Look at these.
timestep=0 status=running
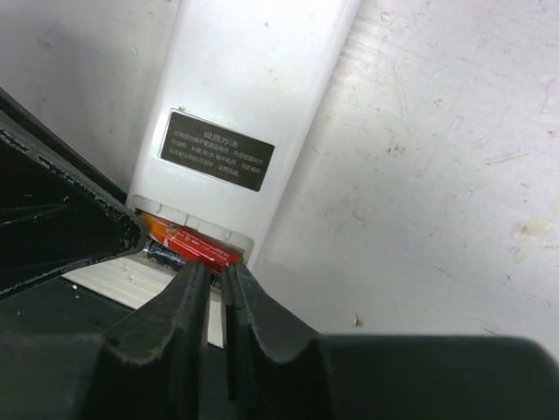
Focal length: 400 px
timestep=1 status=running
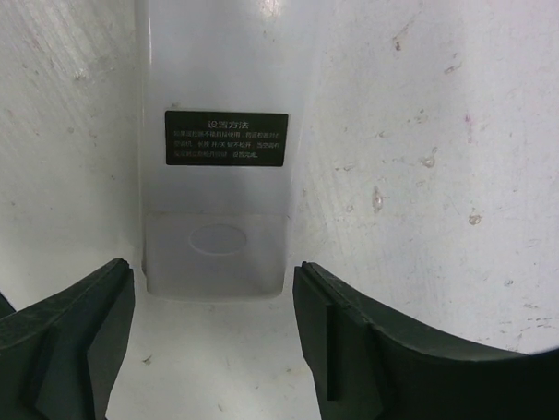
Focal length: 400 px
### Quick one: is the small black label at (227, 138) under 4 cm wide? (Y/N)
Y

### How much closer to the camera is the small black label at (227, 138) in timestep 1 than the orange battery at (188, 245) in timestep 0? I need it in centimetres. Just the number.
3.0

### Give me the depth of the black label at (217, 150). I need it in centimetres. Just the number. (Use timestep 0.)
13.8

